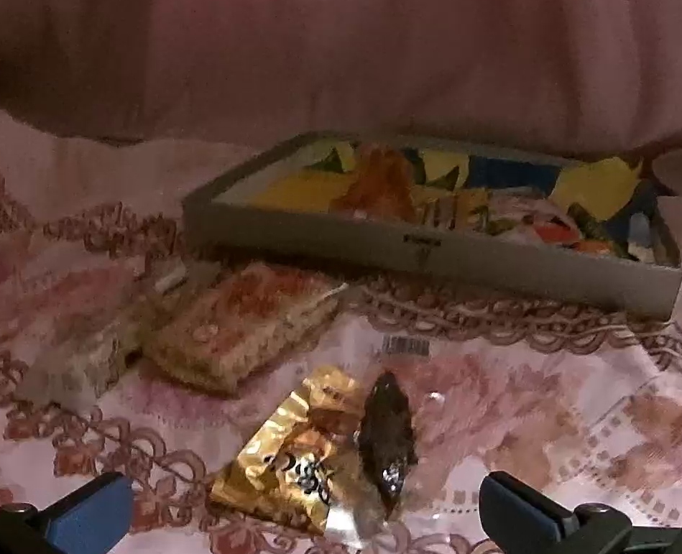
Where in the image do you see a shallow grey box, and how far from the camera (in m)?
(433, 251), 0.328 m

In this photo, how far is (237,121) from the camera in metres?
0.728

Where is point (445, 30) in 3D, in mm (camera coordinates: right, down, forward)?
(127, -297, 586)

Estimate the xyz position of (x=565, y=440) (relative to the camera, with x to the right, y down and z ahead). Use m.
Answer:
(0.107, 0.074, 0.230)

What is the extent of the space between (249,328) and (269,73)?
0.512m

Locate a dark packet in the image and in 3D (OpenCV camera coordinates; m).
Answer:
(386, 430), at (0.021, 0.069, 0.234)

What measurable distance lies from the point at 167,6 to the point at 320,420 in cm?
65.0

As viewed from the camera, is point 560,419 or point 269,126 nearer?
point 560,419

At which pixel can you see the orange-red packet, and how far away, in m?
[243,325], 0.294 m

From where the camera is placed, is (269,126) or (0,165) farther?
(269,126)

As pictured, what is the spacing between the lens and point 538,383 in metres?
0.263

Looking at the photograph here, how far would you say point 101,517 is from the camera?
95mm

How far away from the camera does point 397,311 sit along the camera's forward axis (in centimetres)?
32.3

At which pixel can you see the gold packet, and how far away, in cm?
(292, 459), 22.1 cm

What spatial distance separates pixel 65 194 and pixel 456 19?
19.09 inches

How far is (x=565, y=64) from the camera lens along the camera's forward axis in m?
0.495

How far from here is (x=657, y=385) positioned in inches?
9.28

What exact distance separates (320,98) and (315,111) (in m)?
0.020

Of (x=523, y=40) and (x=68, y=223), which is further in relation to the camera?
(x=523, y=40)

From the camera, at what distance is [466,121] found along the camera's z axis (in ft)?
1.924

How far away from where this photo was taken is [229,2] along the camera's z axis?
25.57 inches
